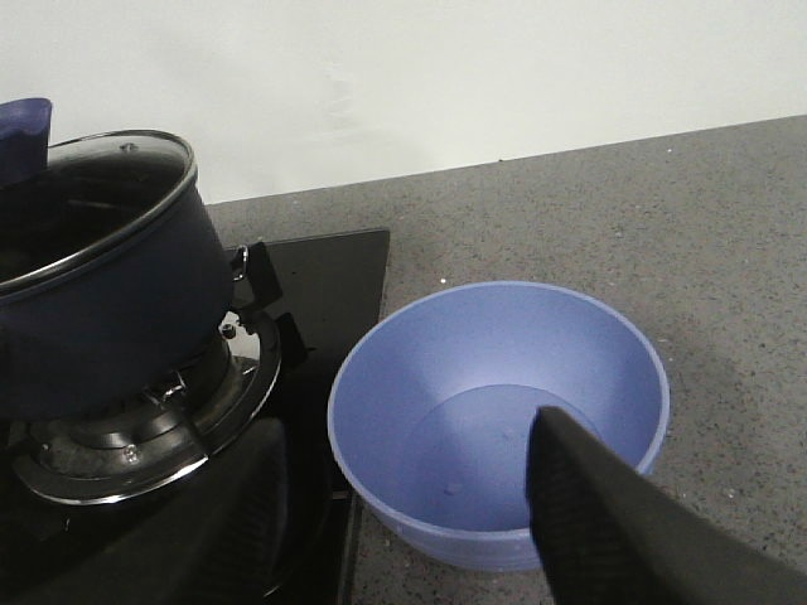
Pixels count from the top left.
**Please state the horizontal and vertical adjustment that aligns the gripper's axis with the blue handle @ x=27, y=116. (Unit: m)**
Left 0.197 meters; up 0.041 meters.

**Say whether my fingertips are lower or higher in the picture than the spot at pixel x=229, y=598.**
Higher.

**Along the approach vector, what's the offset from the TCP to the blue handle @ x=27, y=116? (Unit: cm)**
24.1 centimeters.

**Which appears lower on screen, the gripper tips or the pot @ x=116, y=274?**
The gripper tips.

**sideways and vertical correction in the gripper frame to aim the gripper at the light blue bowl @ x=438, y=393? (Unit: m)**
Right 0.019 meters; down 0.109 meters.

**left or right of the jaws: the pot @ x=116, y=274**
Left.

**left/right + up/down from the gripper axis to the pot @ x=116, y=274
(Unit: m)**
Left 0.133 meters; down 0.023 meters.

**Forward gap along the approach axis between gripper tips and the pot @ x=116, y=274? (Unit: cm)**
17.4 centimeters.

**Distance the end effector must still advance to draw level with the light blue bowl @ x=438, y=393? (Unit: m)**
0.211 meters.

